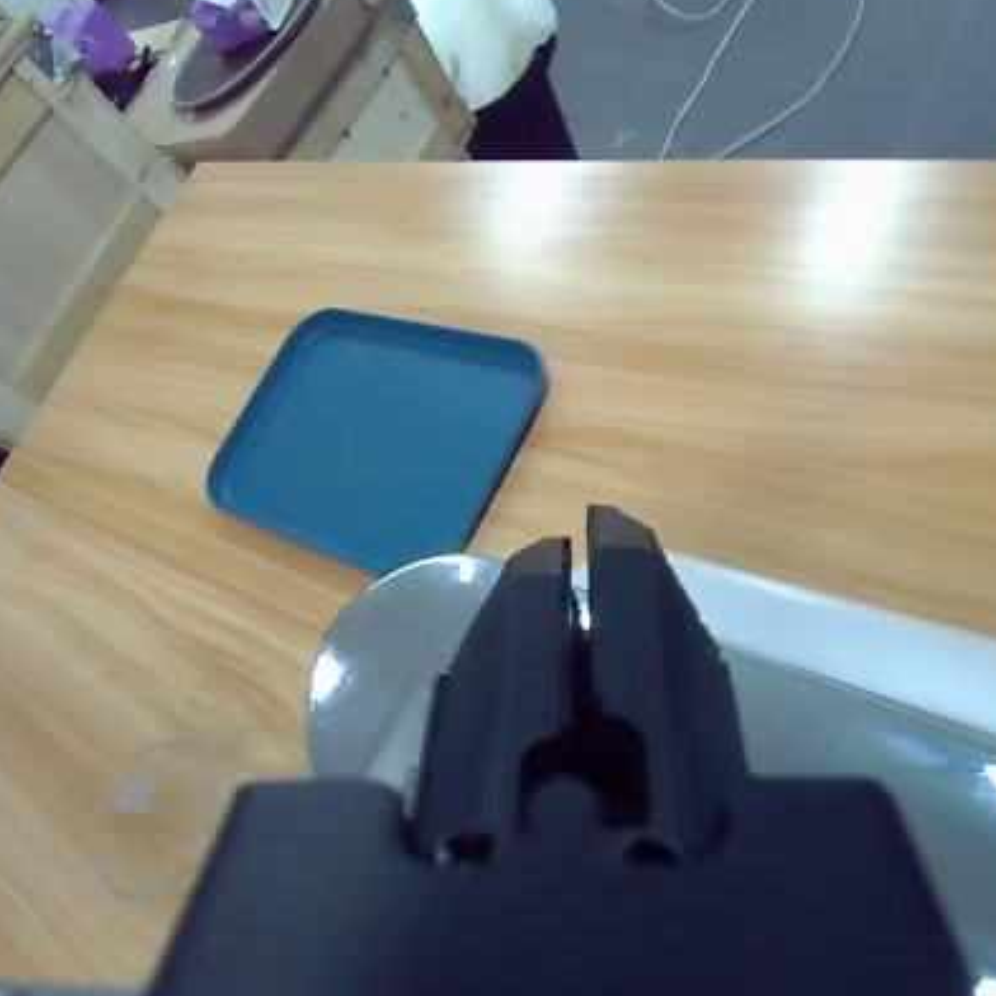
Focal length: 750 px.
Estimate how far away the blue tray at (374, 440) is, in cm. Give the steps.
Physical size: about 16.0 cm
Edge pixels: (318, 549), (430, 326)
Size in pixels = sqrt((430 - 318)^2 + (549 - 326)^2) = 250 px
Depth = focal length * physical size / size in pixels = 750 * 16.0 / 250 = 48.0 cm
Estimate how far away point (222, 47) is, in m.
1.261
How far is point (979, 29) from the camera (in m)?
1.354
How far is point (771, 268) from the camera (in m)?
0.403
